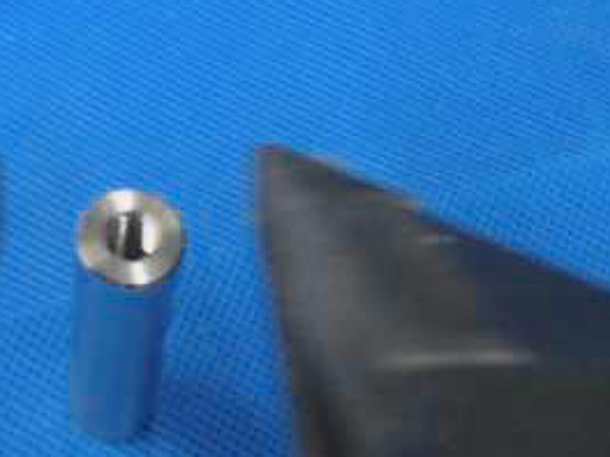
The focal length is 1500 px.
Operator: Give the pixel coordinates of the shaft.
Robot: (121, 328)
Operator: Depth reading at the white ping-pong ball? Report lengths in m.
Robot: white ping-pong ball not found
